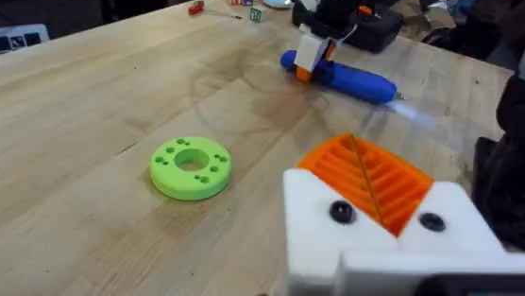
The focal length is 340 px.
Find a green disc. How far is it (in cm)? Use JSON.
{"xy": [190, 162], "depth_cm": 40.1}
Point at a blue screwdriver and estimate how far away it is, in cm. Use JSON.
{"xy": [356, 82], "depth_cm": 56.8}
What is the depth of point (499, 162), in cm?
39.6
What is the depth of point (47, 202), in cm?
33.3
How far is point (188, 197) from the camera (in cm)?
35.3
